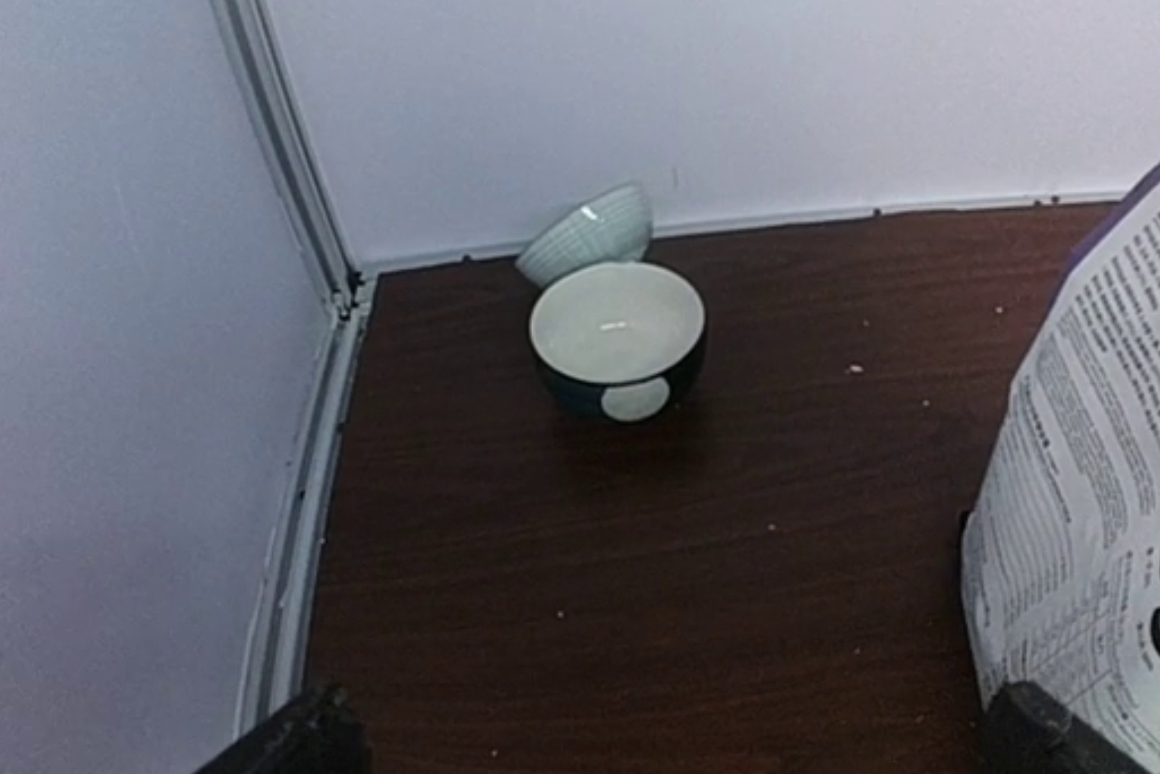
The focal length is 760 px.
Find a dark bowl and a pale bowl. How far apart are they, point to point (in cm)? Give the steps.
Dark bowl: pixel (618, 345), depth ≈ 46.7 cm
Pale bowl: pixel (586, 234), depth ≈ 51.0 cm
Difference in the image plane ≈ 7.8 cm
Depth difference = 51.0 − 46.7 = 4.3 cm
Straight-line distance = √(difference in the image plane² + depth difference²) = √(7.8² + 4.3²) = 8.9 cm
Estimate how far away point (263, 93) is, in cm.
50.9
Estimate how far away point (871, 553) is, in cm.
41.3
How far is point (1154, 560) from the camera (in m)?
0.188
